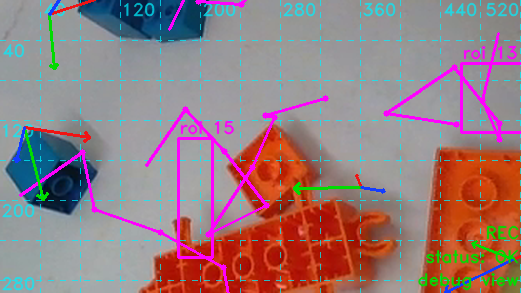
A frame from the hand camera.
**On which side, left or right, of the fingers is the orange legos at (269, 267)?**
Right

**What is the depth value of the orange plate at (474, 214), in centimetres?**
22.5 centimeters

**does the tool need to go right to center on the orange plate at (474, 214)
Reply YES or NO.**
YES

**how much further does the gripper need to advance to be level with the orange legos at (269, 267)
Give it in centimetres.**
11.8 centimeters

